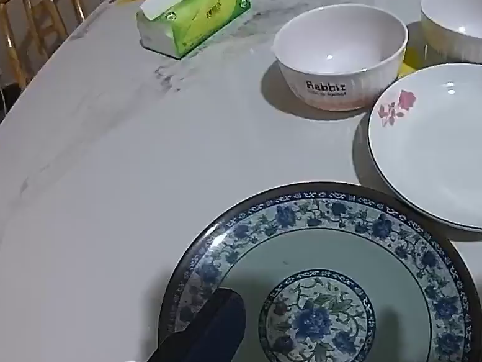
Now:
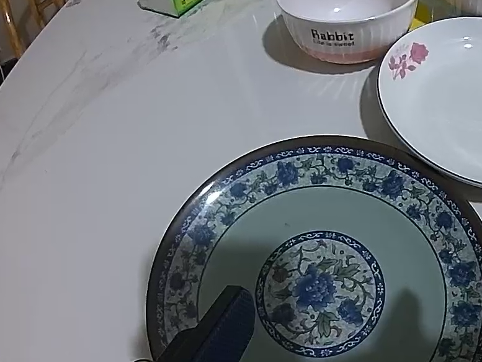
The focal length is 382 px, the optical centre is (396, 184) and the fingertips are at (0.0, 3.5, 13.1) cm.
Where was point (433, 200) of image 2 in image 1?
[419, 241]
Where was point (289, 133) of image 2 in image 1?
[286, 179]
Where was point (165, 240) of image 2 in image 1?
[175, 277]
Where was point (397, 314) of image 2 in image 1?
[386, 344]
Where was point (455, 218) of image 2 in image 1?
[439, 258]
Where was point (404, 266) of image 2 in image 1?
[393, 300]
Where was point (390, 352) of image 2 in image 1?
out of view
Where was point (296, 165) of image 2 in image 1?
[293, 209]
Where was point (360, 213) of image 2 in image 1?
[352, 253]
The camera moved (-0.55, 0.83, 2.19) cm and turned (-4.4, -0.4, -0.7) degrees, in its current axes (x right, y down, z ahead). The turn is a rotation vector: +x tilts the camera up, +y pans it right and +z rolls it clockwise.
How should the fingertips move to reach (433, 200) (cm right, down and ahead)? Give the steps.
In image 1: (419, 241)
Lens distortion: small
Without the rotation = (419, 241) rotated by (4.4, 0.4, 0.7) degrees = (421, 212)
Parallax in x = 421 − 433 = -12 px
Pixels from centre = 421 − 396 = 25 px
Depth = (focal length × move right − pixels from centre × move ahead) ÷ parallax = (382 × (-0.55) − 25 × 2.19) ÷ (-12) = (-210.1 − 54.75) ÷ (-12) = -264.85 ÷ (-12) = 22.1 cm
Right of the camera = (x − centre x) × depth ÷ focal length = (433 − 396) × 22.1 ÷ 382 = 2.1 cm
Down from the camera = (y − centre y) × depth ÷ focal length = (200 − 184) × 22.1 ÷ 382 = 0.9 cm
Offset = (right, down, depth) − fingertips = (2.1, 0.9, 22.1) − (0.0, 3.5, 13.1) = (2.1, -2.6, 9.0) cm
Is that point where the fingertips would close? no
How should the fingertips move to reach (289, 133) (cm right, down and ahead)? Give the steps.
In image 1: (286, 179)
Lens distortion: too large to triangulate
Depth by eye ≈ 26.7 cm
Right of the camera ≈ -7.7 cm
Down from the camera ≈ -3.7 cm
Offset = (right, down, depth) − fingertips = (-7.7, -3.7, 26.7) − (0.0, 3.5, 13.1) = (-7.7, -7.2, 13.6) cm
Is that point where the fingertips would close? no
